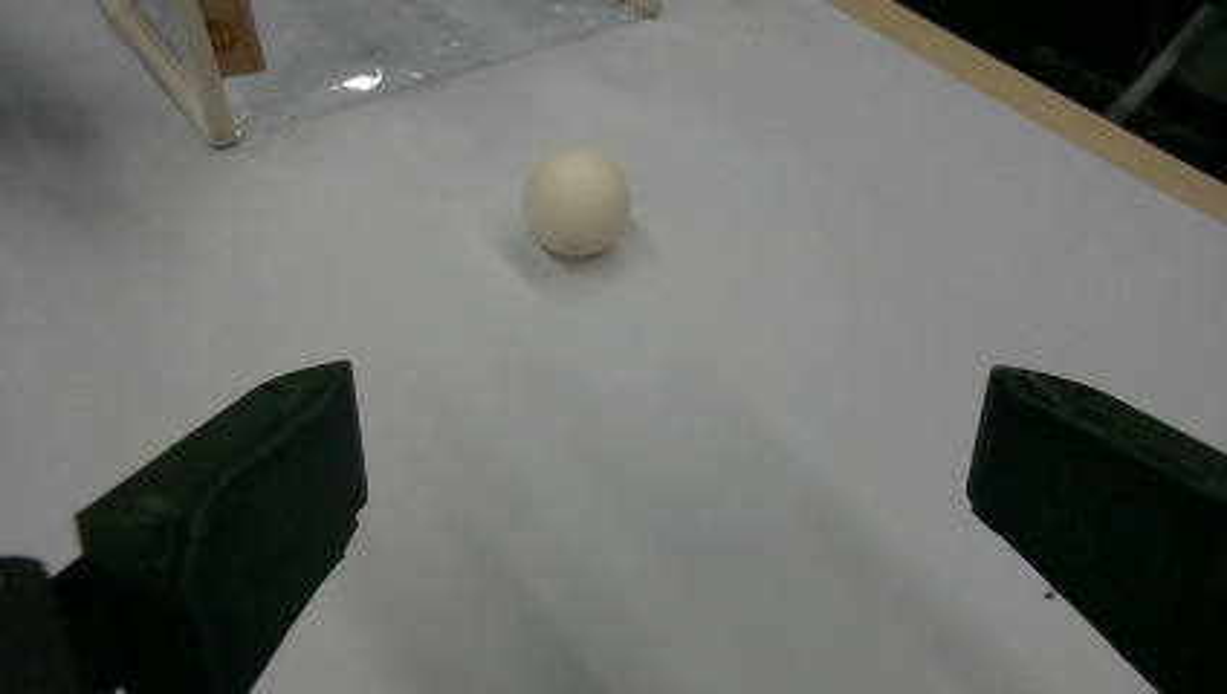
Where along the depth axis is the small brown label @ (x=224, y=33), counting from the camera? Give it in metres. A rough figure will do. 0.23
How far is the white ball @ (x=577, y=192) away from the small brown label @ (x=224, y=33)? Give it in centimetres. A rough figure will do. 15
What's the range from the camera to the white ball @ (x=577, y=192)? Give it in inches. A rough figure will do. 9
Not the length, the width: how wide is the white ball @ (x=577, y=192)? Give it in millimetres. 38
